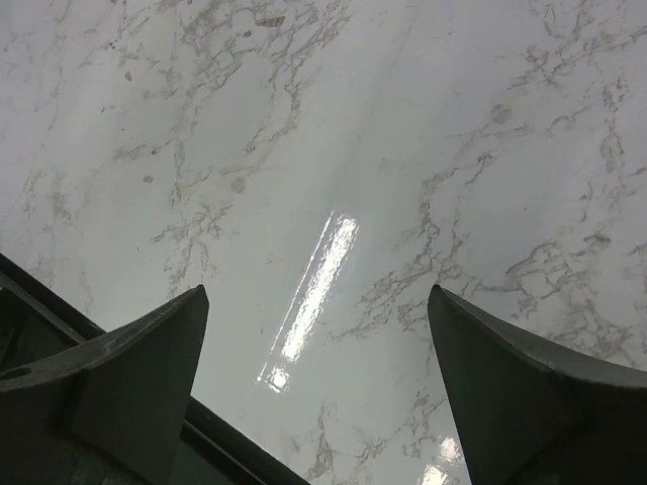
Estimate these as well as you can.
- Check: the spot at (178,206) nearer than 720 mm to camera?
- yes
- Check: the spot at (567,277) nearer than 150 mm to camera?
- no
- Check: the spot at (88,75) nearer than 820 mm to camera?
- yes
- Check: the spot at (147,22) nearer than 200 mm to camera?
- no
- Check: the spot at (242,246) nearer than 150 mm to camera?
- no
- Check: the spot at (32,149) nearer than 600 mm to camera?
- yes
